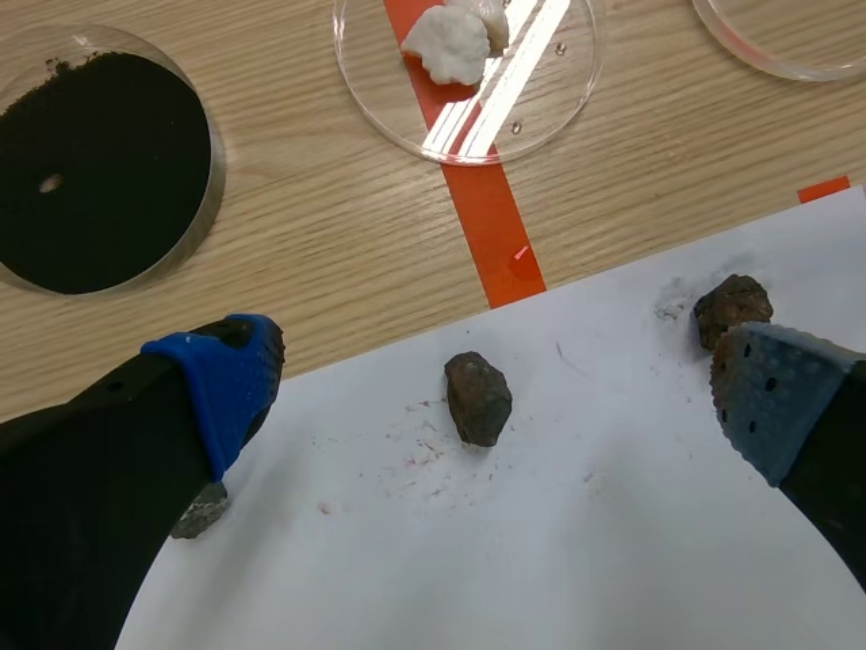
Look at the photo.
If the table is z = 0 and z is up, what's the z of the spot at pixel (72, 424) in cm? 11.3
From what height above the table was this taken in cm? 17.8
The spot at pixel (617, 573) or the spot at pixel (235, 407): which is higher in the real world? spot at pixel (235, 407)
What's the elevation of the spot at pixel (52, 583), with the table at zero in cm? 11.3
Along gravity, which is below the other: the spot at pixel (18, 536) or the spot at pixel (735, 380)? spot at pixel (735, 380)
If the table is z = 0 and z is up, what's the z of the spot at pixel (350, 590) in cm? 0.0
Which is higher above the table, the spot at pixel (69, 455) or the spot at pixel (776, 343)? spot at pixel (69, 455)
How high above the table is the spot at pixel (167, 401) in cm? 9.6
